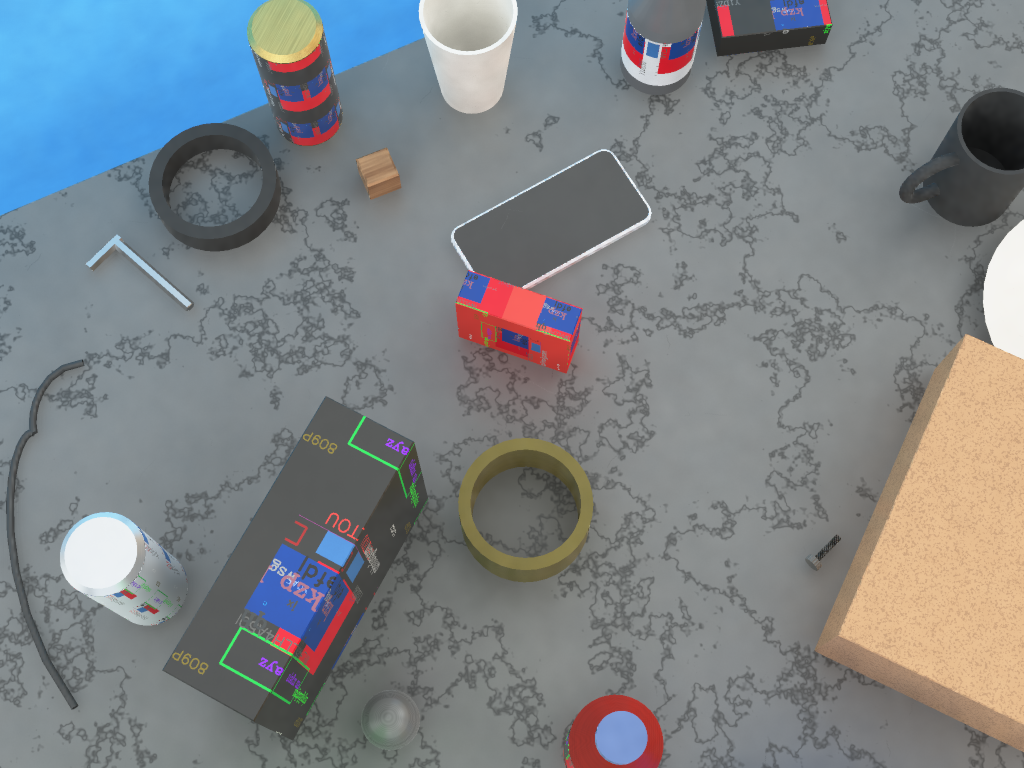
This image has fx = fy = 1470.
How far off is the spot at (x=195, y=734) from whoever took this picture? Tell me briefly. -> 39.6 inches from the camera.
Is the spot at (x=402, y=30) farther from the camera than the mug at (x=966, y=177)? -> yes
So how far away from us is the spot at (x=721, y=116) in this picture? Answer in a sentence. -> It's 45.2 inches away.
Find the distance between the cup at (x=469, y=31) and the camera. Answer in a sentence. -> The camera is 44.4 inches from the cup at (x=469, y=31).
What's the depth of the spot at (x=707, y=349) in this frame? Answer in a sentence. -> Its depth is about 42.9 inches.
